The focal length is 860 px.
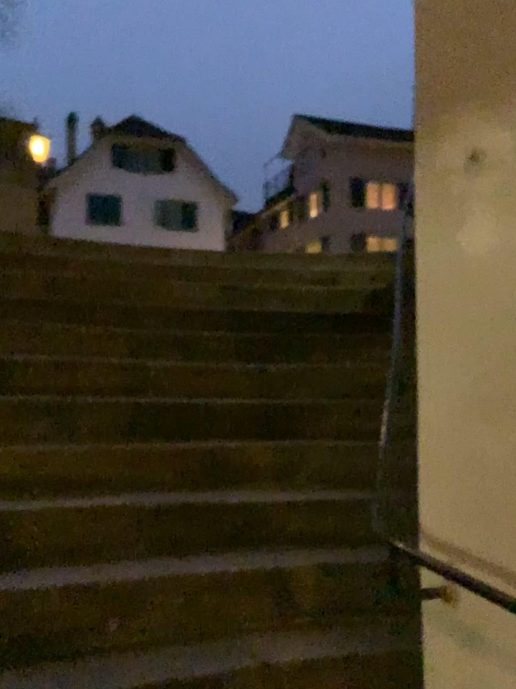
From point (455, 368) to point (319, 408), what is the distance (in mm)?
2130

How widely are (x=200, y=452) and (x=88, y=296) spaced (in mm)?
1643

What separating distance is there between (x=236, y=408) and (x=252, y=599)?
1.28m

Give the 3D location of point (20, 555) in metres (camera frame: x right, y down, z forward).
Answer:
(-0.68, 0.61, 2.46)

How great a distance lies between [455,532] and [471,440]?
179 millimetres

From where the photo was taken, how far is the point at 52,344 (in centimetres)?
399

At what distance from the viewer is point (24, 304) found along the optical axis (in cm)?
433

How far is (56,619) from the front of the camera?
2.24 metres

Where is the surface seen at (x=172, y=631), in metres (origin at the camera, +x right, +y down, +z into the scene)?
(-0.23, 0.78, 2.32)

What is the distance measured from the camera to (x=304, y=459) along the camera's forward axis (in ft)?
10.9

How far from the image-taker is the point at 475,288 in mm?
1593

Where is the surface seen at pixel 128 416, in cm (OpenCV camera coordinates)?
(-52, 29, 347)

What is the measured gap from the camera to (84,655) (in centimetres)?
219

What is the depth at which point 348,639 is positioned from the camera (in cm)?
233

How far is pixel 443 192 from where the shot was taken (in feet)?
5.53

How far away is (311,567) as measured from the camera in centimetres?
268
